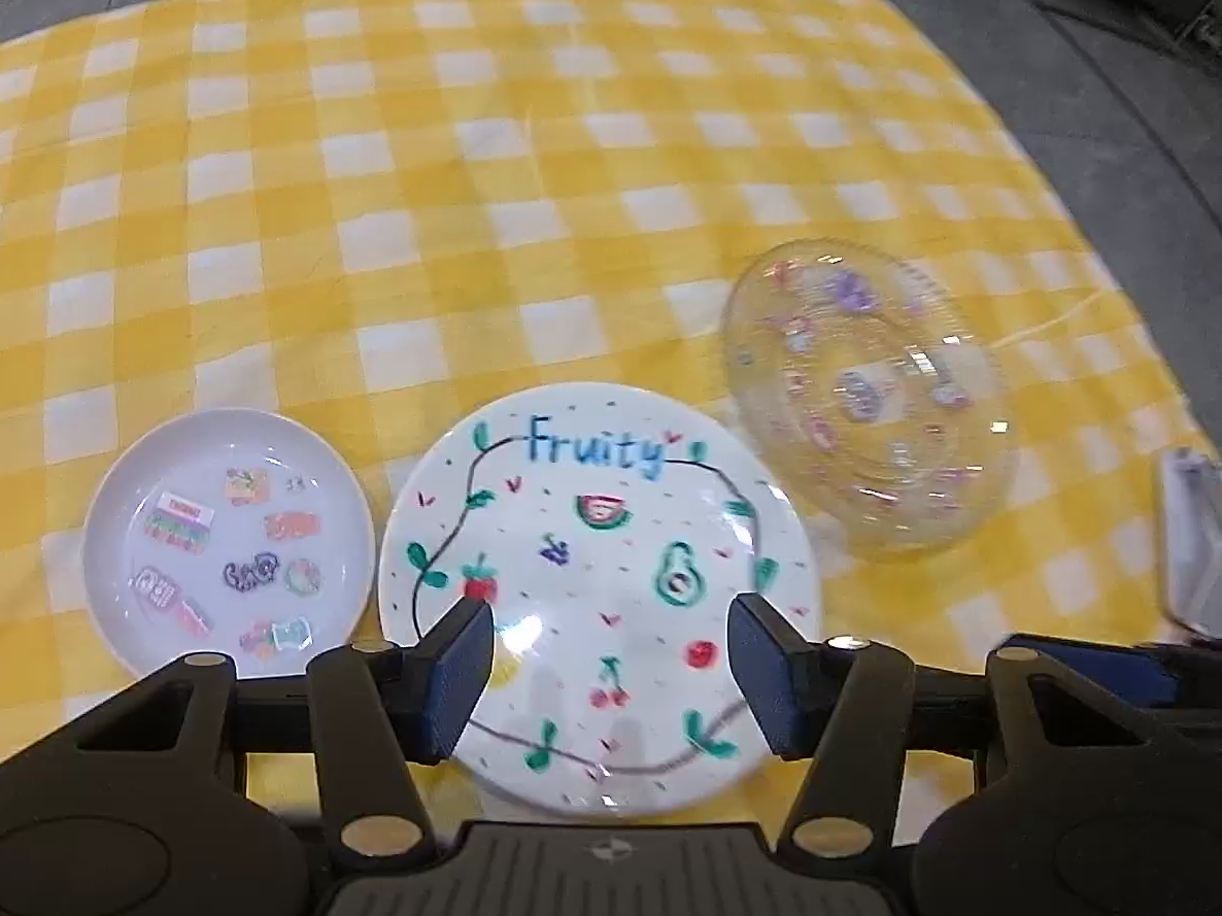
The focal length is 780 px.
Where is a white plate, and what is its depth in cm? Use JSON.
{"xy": [608, 520], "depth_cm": 26.8}
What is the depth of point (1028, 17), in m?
1.760
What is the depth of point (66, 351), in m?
0.245
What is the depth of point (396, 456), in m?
0.265
